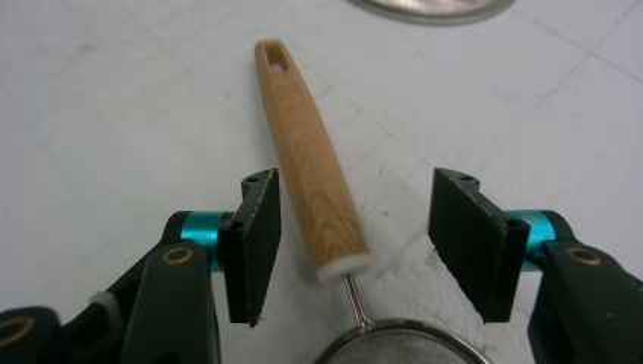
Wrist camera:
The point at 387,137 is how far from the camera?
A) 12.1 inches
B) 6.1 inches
B
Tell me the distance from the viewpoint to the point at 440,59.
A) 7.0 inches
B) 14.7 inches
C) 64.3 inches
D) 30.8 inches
A
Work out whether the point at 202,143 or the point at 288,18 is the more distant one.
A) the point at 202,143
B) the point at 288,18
B
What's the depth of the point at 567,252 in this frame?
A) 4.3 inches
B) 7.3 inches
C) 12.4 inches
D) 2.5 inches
D
